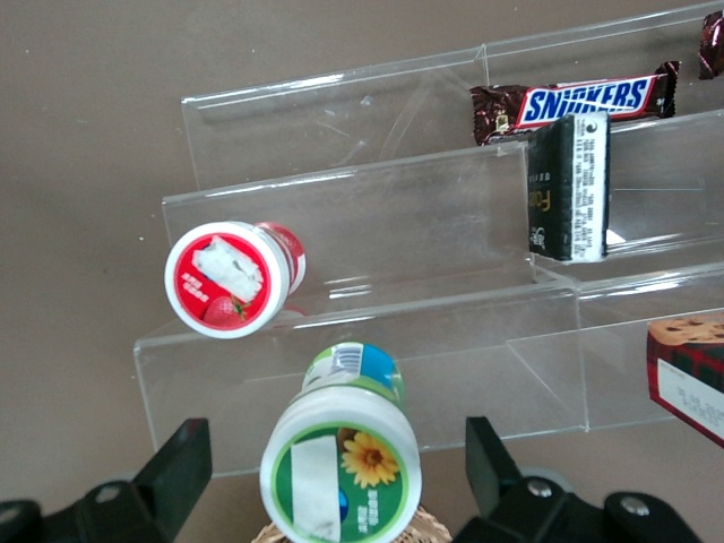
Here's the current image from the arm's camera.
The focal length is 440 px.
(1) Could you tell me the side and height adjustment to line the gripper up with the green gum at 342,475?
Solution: Aiming the tool tip at the green gum at 342,475 without moving forward requires 0.2 cm to the right and 1.1 cm down.
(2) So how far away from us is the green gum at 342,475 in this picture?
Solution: The green gum at 342,475 is at a depth of 14.1 cm.
